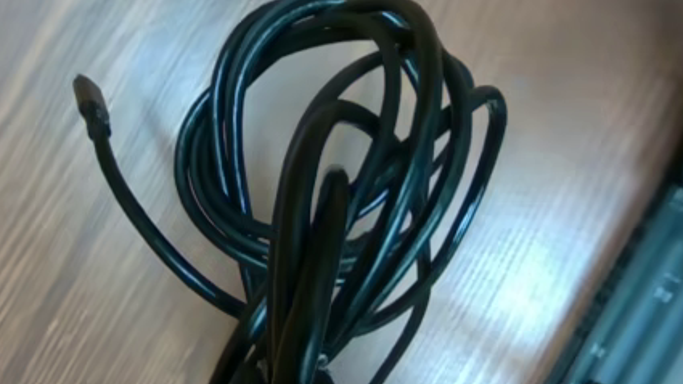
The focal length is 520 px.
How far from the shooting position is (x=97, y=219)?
11.33 inches

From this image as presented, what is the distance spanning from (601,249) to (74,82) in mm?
332

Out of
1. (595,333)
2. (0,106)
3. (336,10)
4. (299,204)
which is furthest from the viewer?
(595,333)

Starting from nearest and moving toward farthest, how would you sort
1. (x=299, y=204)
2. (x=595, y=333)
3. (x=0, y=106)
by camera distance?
(x=299, y=204)
(x=0, y=106)
(x=595, y=333)

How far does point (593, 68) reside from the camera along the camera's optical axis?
334 millimetres

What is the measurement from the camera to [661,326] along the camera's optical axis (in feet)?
1.08

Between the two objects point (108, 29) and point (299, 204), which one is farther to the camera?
point (108, 29)

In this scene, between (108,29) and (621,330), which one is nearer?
(108,29)

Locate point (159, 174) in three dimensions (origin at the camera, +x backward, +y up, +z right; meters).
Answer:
(-0.293, 0.010, -0.105)

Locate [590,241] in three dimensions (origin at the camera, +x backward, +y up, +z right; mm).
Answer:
(-340, -32, 155)

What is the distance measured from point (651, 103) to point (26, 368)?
0.41m

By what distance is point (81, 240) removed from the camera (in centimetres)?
28.7

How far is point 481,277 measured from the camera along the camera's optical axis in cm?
33.0

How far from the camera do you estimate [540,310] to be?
337mm

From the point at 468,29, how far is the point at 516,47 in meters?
0.03

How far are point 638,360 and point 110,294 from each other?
320 millimetres

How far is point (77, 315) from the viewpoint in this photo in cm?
28.9

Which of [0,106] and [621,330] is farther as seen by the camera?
[621,330]

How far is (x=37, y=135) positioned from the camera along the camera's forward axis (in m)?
0.28

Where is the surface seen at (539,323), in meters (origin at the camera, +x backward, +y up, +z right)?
(-0.338, -0.083, 0.124)

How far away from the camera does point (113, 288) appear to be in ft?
0.96

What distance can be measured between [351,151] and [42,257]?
0.621 ft

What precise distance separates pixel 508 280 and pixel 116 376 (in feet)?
0.81
